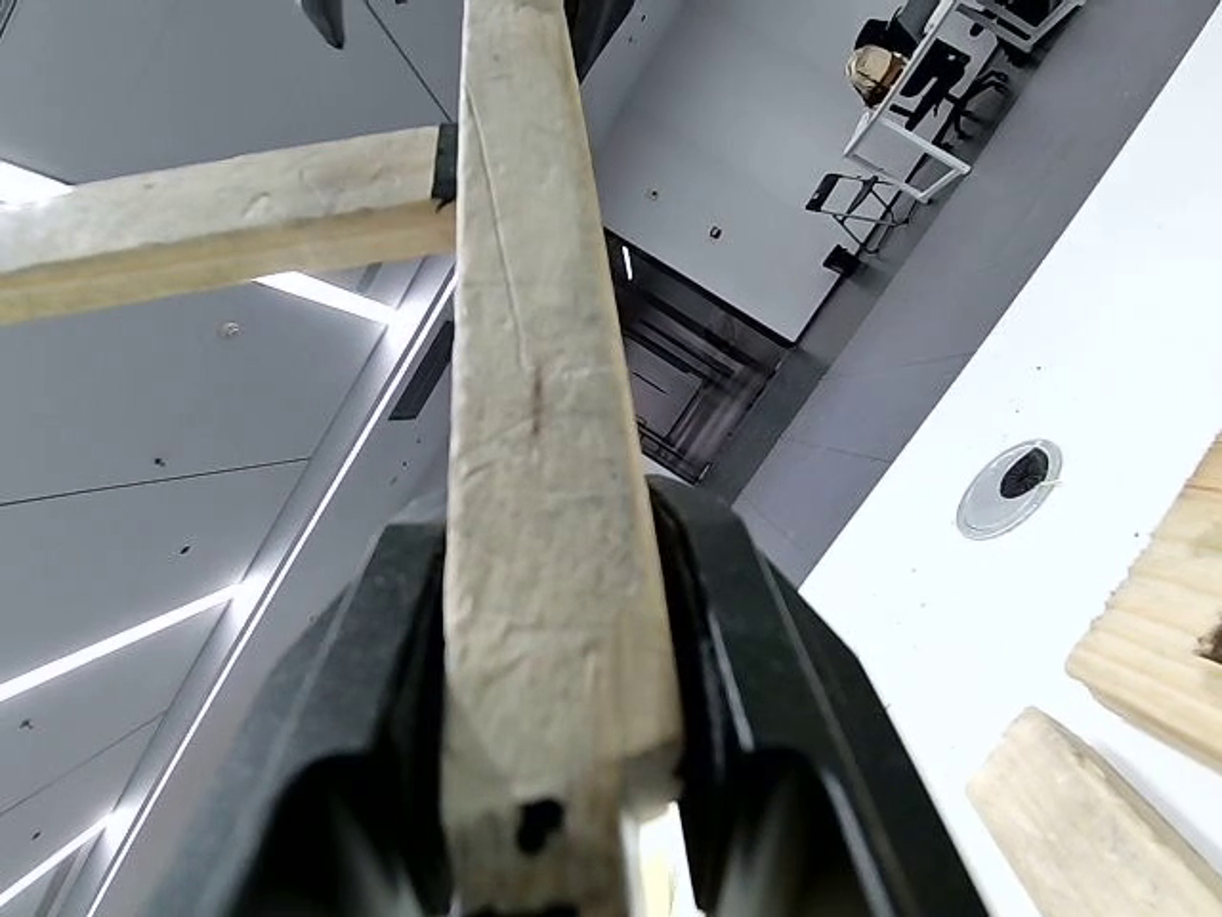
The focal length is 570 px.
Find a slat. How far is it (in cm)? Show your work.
Location: (562, 707)
Endpoints: (450, 457), (637, 459)
Size in the image = sqrt((637 - 450)^2 + (459 - 457)^2) = 187 px
Actual size ≈ 2.1 cm
Depth = focal length * actual size / size in the image = 570 * 2.1 / 187 = 6.4 cm
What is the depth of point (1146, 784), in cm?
16.7
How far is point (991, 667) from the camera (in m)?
0.259
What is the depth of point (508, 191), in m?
0.084
